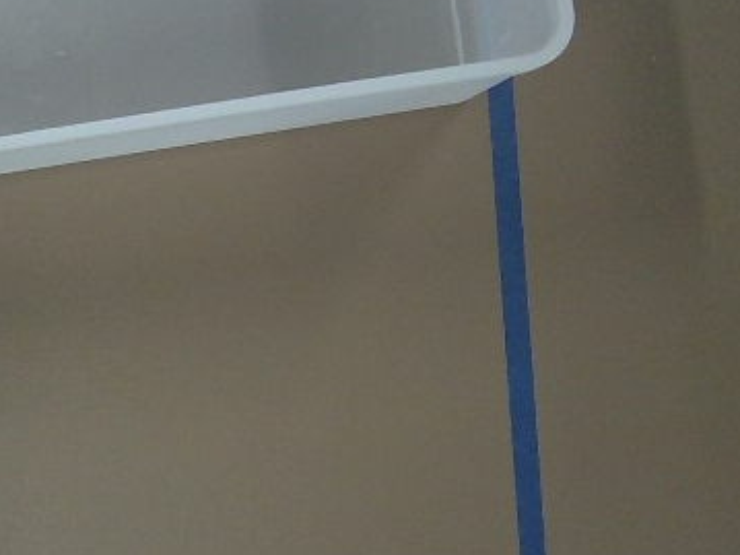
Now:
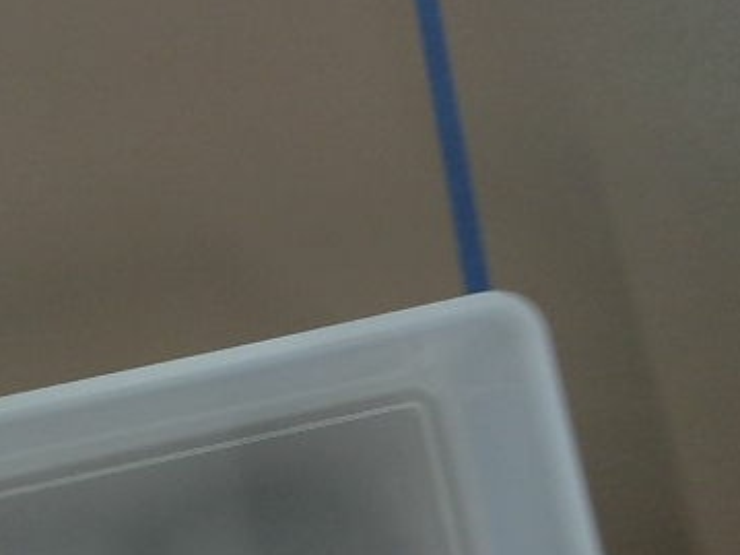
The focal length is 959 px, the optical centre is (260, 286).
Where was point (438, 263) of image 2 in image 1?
out of view
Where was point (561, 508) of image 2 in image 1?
out of view
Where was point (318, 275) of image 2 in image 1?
out of view
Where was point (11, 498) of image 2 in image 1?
out of view
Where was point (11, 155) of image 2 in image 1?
out of view
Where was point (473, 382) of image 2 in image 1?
out of view
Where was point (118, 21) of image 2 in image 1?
out of view
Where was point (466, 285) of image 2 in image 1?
out of view
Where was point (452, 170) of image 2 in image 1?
out of view
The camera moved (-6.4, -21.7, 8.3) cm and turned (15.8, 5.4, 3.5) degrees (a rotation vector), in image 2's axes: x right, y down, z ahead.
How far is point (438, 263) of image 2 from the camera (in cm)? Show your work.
In image 1: out of view, so can't triangulate
Depth ≈ 37.2 cm
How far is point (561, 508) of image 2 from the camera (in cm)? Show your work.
In image 1: out of view, so can't triangulate
Depth ≈ 25.7 cm
